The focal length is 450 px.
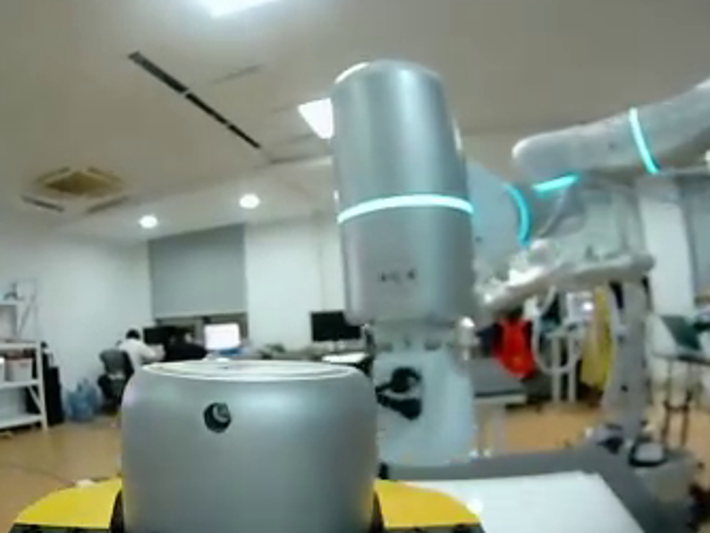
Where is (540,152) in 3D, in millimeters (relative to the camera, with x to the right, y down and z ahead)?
(302, -180, 665)

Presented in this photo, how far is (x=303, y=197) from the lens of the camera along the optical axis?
506.3 cm

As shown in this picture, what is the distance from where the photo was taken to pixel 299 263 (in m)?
5.154

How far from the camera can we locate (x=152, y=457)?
0.068 m

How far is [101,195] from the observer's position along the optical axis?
4207 millimetres

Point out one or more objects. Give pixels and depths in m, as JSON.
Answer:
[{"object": "probe", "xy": [246, 470], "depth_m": 0.066}]

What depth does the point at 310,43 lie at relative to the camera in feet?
8.046

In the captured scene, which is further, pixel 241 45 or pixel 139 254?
pixel 139 254

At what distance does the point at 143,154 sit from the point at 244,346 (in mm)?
2516

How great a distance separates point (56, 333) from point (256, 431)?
552.5 centimetres

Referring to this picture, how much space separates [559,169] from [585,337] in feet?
13.865

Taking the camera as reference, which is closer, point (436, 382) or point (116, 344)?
point (436, 382)

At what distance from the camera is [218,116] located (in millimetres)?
3141

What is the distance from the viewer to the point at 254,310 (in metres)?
5.151

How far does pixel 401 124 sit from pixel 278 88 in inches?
114.40

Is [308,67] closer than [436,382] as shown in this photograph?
No

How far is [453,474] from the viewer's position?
696 mm

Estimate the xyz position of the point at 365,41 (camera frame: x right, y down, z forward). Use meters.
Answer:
(0.121, -1.351, 2.501)
